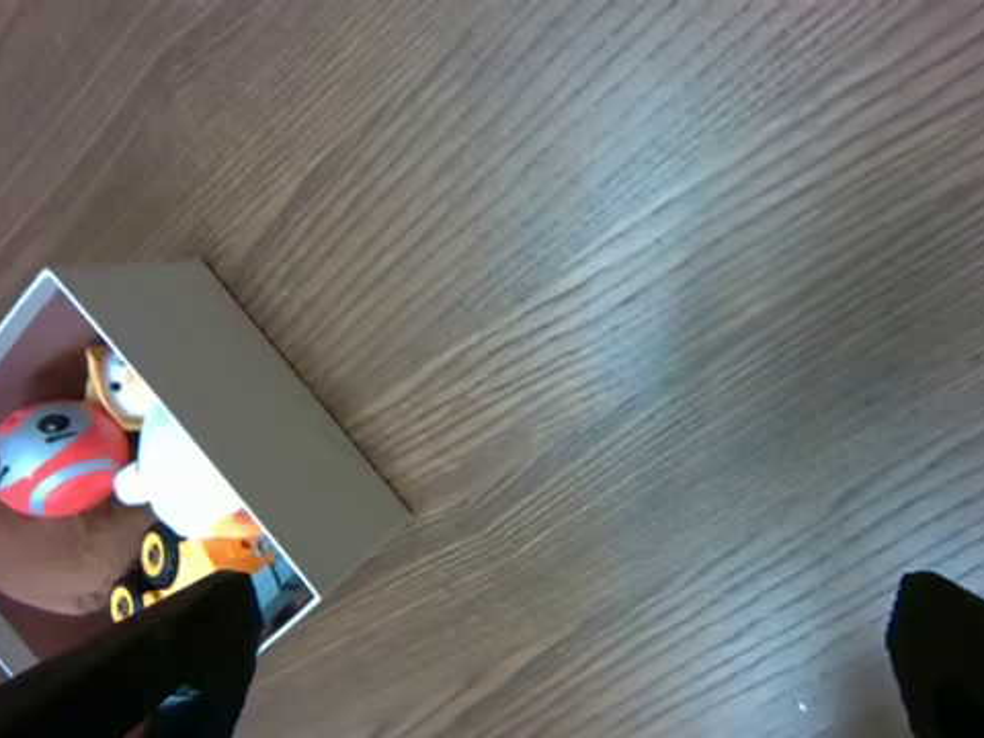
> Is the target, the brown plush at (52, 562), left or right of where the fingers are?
Left
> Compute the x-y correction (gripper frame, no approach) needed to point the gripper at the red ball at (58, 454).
24.9 centimeters to the left, 10.2 centimeters down
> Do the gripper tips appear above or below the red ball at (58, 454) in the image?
Below
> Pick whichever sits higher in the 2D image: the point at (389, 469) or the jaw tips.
The point at (389, 469)
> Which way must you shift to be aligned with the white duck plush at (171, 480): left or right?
Left
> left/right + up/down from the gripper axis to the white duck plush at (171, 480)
19.5 centimeters to the left, 11.5 centimeters down
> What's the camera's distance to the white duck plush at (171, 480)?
32.6 centimeters
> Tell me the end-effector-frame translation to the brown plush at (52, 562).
27.2 centimeters to the left, 16.8 centimeters down, 20.0 centimeters forward
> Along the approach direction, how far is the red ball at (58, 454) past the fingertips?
20.2 centimeters
